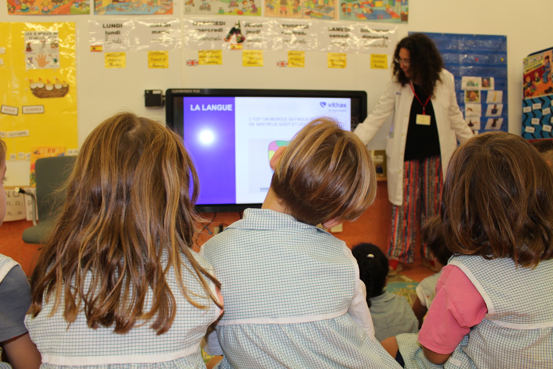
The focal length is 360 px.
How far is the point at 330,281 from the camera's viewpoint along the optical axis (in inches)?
28.8

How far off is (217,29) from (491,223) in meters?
2.16

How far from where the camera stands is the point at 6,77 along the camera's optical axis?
2332 millimetres

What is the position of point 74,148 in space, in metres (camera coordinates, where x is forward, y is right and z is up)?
(2.39, -1.35, 0.24)

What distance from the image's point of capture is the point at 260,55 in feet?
8.09

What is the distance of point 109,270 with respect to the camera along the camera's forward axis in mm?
629

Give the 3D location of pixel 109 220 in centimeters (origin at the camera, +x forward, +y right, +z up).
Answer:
(66, -31, -7)

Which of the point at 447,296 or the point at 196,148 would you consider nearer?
the point at 447,296

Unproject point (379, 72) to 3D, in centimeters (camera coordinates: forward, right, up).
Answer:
(260, 75, 81)

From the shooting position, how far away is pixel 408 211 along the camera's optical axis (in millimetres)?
2445

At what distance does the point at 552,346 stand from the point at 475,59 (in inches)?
96.8

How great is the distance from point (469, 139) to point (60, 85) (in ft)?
8.07

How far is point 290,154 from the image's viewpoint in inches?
30.3

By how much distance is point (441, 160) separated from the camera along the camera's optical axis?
2.38m

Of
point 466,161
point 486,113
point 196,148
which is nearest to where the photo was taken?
point 466,161

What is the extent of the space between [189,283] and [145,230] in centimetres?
13

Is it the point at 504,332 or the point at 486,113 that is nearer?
the point at 504,332

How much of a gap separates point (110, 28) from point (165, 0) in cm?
41

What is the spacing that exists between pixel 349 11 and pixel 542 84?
1.47m

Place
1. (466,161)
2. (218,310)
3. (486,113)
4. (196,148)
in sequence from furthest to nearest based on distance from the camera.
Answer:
1. (486,113)
2. (196,148)
3. (466,161)
4. (218,310)

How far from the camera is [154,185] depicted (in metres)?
0.70

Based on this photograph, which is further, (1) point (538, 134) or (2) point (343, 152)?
(1) point (538, 134)

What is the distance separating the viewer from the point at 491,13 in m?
2.70
